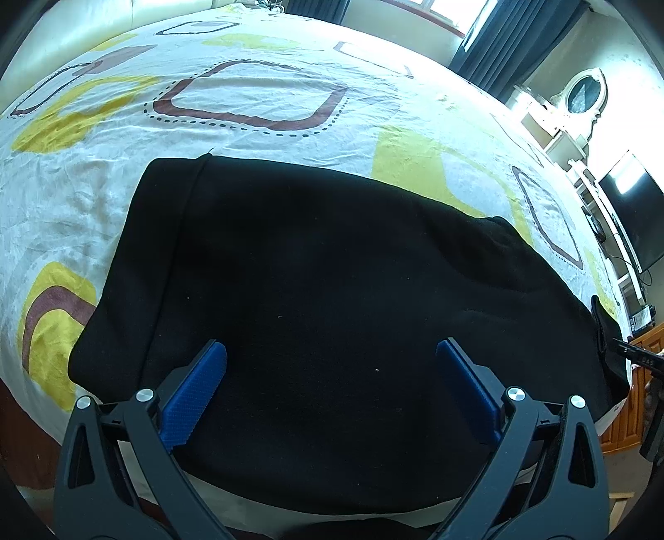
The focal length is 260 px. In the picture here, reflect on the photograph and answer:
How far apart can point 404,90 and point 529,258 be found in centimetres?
40.3

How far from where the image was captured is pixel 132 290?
9.8 centimetres

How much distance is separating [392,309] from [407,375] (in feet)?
0.118

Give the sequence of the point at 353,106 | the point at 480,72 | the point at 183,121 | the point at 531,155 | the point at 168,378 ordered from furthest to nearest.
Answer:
the point at 480,72, the point at 531,155, the point at 353,106, the point at 183,121, the point at 168,378

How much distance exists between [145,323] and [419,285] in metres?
0.149

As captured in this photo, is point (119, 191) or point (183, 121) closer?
point (119, 191)

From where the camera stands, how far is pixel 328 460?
3.50 inches

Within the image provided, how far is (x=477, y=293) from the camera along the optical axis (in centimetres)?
16.3

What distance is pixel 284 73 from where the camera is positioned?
299mm

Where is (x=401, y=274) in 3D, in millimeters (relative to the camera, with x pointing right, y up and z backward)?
(41, -3, -144)

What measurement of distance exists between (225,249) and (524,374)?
223mm

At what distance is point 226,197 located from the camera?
4.96 inches

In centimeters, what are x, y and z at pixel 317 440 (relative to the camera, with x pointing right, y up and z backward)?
(-0.6, -7.5, -9.4)

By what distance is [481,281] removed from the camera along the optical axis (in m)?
0.170

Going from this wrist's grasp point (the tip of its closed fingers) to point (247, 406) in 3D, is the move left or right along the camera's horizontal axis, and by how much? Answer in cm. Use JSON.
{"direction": "left", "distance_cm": 3.6}

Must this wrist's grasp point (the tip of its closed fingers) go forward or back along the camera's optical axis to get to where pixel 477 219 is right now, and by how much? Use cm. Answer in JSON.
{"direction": "forward", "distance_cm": 6.7}

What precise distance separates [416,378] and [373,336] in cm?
3.3

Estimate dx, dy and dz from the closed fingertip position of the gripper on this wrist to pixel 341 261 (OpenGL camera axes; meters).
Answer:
(0.006, 0.039, -0.003)

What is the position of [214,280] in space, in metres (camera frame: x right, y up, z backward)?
(-0.057, -0.006, -0.116)

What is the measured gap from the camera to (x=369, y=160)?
0.223 meters

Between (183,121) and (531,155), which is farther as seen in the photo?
(531,155)

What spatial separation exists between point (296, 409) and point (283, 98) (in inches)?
11.97

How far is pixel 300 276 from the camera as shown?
125 millimetres

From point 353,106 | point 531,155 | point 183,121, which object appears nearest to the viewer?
point 183,121

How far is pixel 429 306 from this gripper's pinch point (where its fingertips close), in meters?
0.060

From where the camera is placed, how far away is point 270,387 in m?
0.101

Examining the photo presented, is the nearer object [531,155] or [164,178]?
[164,178]
